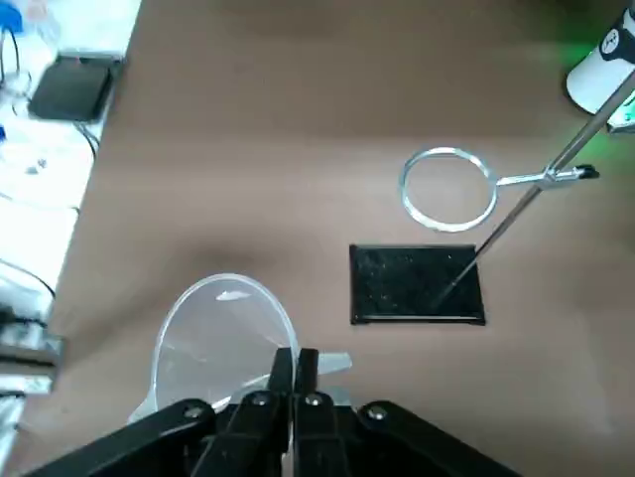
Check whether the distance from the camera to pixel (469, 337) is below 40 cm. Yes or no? No.
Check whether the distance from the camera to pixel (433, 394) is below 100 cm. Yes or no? Yes.
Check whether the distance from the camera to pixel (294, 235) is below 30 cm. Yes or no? No.
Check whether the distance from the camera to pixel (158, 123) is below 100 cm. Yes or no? Yes.
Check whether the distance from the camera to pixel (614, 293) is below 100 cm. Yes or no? Yes.
